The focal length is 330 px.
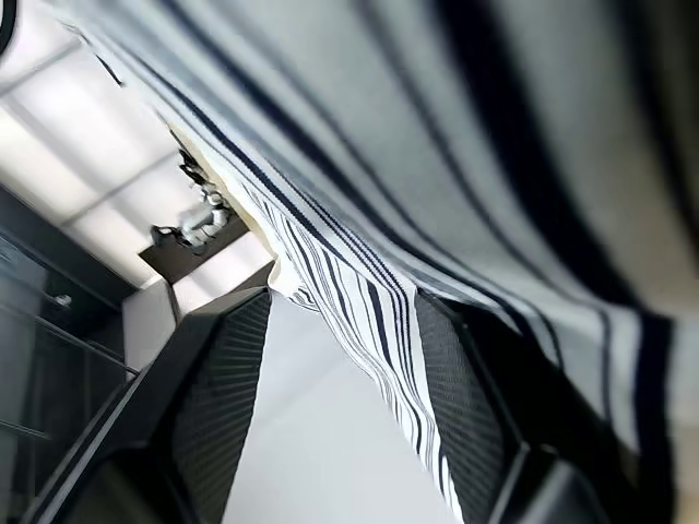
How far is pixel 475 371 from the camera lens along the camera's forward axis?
61mm

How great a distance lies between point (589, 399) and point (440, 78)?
6.1cm

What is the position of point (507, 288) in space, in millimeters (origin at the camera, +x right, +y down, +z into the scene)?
(30, 2, 63)

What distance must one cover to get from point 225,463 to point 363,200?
0.207 ft

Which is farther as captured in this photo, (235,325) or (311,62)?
(235,325)

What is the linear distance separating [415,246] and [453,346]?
23 mm

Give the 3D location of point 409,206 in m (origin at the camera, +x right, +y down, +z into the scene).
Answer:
(0.012, -0.016, 0.070)

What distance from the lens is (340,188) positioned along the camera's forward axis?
7.2cm

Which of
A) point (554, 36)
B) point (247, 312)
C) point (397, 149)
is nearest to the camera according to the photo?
point (554, 36)

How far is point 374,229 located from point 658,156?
0.166ft

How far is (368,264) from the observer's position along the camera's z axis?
0.369ft

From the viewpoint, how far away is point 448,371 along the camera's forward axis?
0.251ft

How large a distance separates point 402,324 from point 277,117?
0.085 m

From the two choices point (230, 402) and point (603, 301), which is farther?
point (230, 402)

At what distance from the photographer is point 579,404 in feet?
0.204

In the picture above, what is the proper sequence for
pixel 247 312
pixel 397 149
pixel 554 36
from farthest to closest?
pixel 247 312 > pixel 397 149 > pixel 554 36

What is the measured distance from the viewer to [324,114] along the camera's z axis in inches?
2.38

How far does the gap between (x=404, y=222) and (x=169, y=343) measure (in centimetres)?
5.3

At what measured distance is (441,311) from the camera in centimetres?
7.8

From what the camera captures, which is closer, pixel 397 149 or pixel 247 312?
pixel 397 149

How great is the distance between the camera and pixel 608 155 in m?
0.040

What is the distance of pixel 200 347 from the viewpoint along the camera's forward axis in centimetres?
6.3

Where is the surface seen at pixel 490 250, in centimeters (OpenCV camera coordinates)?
(2.6, -0.6, 6.1)
